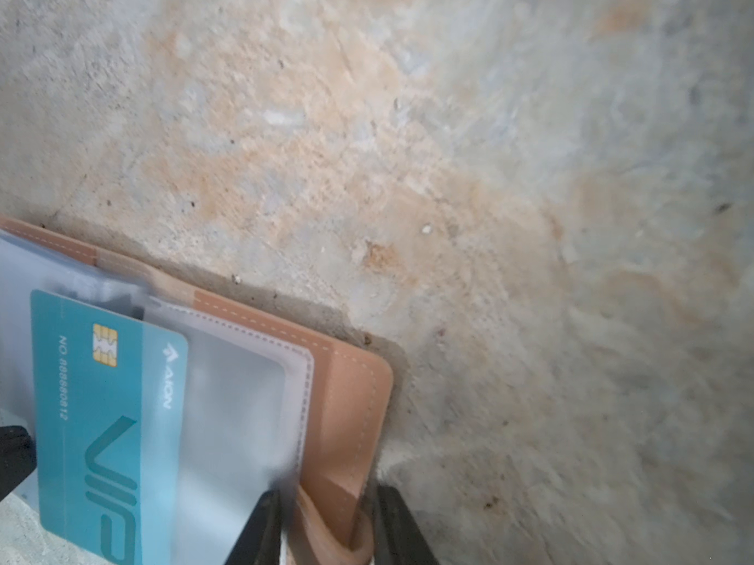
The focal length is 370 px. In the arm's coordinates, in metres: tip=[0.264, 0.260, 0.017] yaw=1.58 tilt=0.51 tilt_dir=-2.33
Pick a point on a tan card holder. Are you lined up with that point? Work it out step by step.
Tan card holder: pixel (332, 540)
Where the gripper would land: (336, 497)
Error right in the image ≈ 0.001 m
Error up in the image ≈ -0.010 m
Image right, in the arm's axes = (cos(yaw), sin(yaw)) = (cos(1.58), sin(1.58)) = (-0.009, 1.000)
Image up, in the arm's axes = (-sin(yaw), cos(yaw)) = (-1.000, -0.009)
Move = error right * image right + error up * image up = 0.001 * (-0.009, 1.000) + (-0.010) * (-1.000, -0.009) = (0.010, 0.001) m
Target = tip + move = (0.264, 0.260) + (0.010, 0.001) = (0.274, 0.261) m
Length of the move = sqrt(0.010^2 + 0.001^2) = 0.010 m
Lined up (within 0.02 m)? 0.010 < 0.02, so yes
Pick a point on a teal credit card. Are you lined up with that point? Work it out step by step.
Teal credit card: pixel (110, 365)
Where the gripper would land: (336, 497)
Error right in the image ≈ -0.074 m
Error up in the image ≈ 0.027 m
Image right, in the arm's axes = (cos(yaw), sin(yaw)) = (cos(1.58), sin(1.58)) = (-0.009, 1.000)
Image up, in the arm's axes = (-sin(yaw), cos(yaw)) = (-1.000, -0.009)
Move = error right * image right + error up * image up = -0.074 * (-0.009, 1.000) + 0.027 * (-1.000, -0.009) = (-0.026, -0.074) m
Target = tip + move = (0.264, 0.260) + (-0.026, -0.074) = (0.238, 0.186) m
Length of the move = sqrt((-0.026)^2 + (-0.074)^2) = 0.078 m
Lined up (within 0.02 m)? 0.078 >= 0.02, so no
